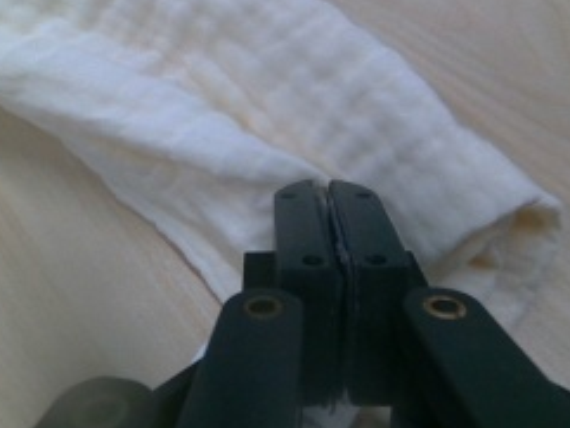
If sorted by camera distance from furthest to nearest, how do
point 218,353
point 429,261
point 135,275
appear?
point 135,275 → point 429,261 → point 218,353

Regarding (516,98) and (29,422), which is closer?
(29,422)

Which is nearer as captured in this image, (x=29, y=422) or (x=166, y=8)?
(x=29, y=422)

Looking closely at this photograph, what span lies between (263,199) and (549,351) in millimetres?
66

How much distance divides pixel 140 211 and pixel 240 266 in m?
0.03

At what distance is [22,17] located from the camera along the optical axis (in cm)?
14.4

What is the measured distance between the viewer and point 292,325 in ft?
0.22

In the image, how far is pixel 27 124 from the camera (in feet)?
0.43

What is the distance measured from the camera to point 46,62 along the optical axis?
0.13 meters

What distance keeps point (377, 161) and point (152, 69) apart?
2.52 inches

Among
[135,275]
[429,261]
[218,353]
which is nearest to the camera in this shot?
[218,353]

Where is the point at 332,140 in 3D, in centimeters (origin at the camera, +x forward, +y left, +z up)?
(11.4, -1.0, 1.6)

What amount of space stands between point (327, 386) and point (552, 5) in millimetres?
125

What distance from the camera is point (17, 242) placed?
0.12m

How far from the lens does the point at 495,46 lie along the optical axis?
0.14 metres

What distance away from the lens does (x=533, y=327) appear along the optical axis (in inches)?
4.15

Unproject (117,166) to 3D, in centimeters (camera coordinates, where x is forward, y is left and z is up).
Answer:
(11.4, 3.8, 1.1)

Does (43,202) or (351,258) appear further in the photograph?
(43,202)

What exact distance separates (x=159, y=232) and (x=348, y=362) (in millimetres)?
53

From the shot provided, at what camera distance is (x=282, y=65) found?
12.4 centimetres

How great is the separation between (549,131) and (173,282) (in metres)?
0.10

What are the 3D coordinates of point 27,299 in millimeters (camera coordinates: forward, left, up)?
(119, 60, -20)

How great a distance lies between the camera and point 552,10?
0.463 ft
